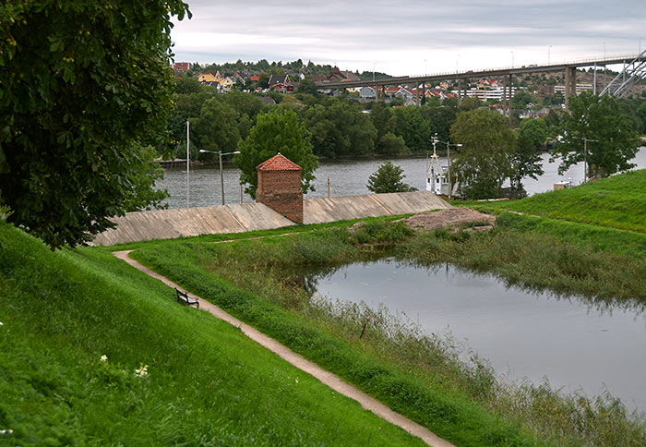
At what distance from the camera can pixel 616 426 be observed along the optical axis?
15070 millimetres

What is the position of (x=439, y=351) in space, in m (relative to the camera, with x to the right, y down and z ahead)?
(3.11, 3.41, 19.55)

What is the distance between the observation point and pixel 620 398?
1834cm

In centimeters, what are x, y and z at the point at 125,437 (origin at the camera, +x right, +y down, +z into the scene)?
(-219, 236, 809)

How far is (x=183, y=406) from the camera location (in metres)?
9.97

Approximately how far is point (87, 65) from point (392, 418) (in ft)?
28.2

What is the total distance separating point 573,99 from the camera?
74438 millimetres

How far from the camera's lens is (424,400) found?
1449 cm

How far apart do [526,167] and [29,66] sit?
74.8 m

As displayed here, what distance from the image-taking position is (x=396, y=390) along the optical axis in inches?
592

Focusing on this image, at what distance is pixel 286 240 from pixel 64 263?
19.3 m

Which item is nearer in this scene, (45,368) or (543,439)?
(45,368)

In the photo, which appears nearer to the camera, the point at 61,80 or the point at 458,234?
the point at 61,80

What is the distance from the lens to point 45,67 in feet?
31.7

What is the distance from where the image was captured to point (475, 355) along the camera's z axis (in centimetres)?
2039

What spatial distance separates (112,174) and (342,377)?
676 cm

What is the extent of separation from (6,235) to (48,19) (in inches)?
299

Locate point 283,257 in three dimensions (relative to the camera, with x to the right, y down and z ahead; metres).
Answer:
(-1.78, 1.53, 33.31)

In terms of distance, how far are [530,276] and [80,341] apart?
2374 cm

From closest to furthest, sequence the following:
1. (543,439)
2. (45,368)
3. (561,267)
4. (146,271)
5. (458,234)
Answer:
(45,368) < (543,439) < (146,271) < (561,267) < (458,234)

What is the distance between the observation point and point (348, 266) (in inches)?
1355

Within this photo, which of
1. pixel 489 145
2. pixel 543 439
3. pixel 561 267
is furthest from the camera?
pixel 489 145

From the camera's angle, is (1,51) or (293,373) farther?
(293,373)
